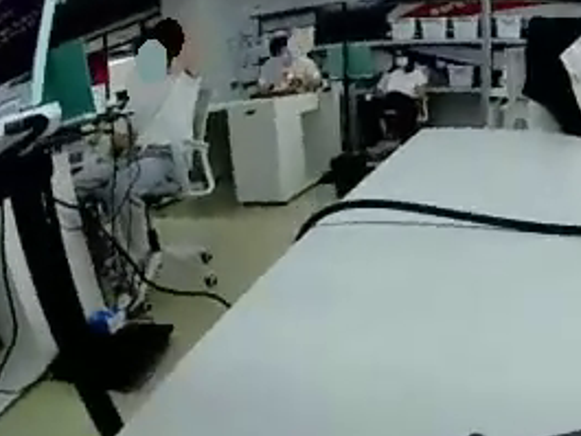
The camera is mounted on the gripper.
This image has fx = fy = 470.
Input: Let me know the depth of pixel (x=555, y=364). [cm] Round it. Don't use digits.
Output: Fifteen centimetres.
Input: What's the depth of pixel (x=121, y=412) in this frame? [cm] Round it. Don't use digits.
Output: One hundred thirty-four centimetres.
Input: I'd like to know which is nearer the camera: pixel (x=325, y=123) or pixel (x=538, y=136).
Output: Pixel (x=538, y=136).
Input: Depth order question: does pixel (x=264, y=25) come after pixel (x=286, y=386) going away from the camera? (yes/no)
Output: Yes.
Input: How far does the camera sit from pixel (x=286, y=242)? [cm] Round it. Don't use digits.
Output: Two hundred sixty-three centimetres.
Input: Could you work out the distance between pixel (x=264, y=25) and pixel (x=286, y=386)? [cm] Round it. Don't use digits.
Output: Six hundred centimetres.
